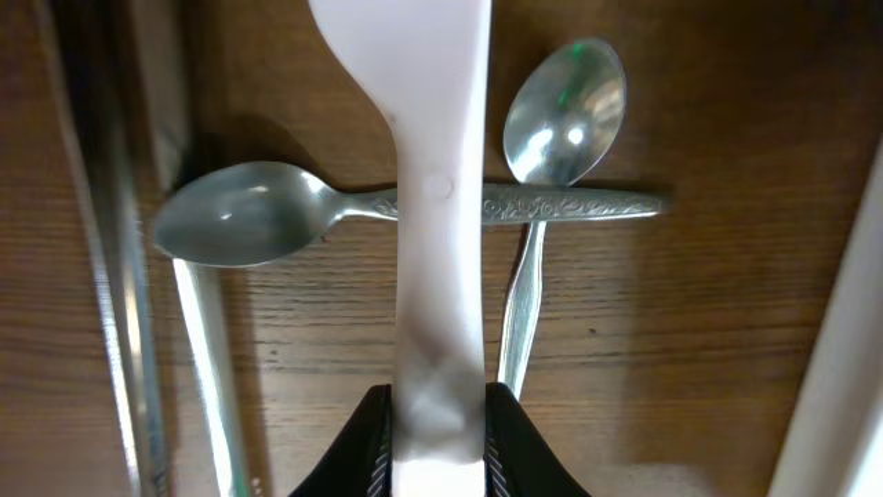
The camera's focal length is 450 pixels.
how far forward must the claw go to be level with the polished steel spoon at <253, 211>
Approx. 0.04 metres
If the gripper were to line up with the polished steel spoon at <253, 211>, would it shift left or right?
Left
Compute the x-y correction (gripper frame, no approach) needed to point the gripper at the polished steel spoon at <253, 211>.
Left 0.05 metres; up 0.03 metres
